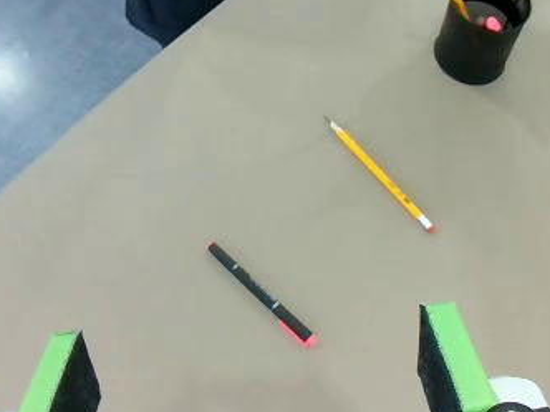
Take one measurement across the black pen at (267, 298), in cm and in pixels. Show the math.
True size ≈ 13.2 cm
Endpoints: (212, 243), (311, 343)
Size in pixels = √((311 - 212)² + (343 - 243)²) = 141 px
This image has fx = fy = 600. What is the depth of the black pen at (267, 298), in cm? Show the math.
Depth = focal length × true size / size in pixels = 600 × 13.2 / 141 = 56.2 cm
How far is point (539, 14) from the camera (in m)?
0.646
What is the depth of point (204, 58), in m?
0.658
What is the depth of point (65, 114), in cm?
174.1
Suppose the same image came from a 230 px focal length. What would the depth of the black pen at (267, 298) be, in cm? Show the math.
Depth = focal length × true size / size in pixels = 230 × 13.2 / 141 = 21.5 cm
